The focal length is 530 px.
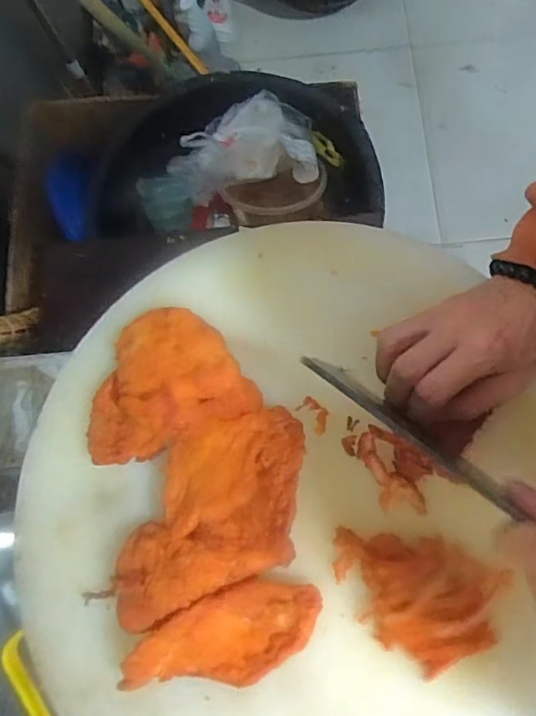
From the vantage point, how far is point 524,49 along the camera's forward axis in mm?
1342

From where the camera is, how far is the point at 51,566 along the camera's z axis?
0.400 meters

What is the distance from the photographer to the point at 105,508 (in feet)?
1.319

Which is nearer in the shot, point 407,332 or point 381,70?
point 407,332

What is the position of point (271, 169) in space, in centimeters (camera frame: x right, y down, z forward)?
(0.6, -28.7, 78.1)

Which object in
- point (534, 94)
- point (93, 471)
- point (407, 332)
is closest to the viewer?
point (407, 332)

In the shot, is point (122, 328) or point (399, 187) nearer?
point (122, 328)

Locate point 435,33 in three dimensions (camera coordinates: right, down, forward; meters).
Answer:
(0.485, -0.945, 1.407)

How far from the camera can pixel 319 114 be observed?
31.13 inches

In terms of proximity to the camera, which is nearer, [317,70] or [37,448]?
[37,448]

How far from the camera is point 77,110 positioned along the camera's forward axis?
866 mm

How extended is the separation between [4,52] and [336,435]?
105.0 centimetres

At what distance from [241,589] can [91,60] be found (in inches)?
52.94

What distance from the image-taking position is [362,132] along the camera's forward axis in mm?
762

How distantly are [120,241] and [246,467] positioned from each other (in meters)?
0.518

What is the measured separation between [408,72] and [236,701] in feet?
4.797

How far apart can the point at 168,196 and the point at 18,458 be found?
1.553 ft

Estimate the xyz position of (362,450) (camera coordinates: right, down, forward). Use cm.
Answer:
(6.8, 6.4, 38.0)

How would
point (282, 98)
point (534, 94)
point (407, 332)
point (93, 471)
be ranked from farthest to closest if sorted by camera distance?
point (534, 94)
point (282, 98)
point (93, 471)
point (407, 332)

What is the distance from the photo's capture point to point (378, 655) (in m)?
0.371

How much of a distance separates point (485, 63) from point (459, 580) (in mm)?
1483

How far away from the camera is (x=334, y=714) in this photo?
1.207 feet

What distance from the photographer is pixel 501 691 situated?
1.145ft
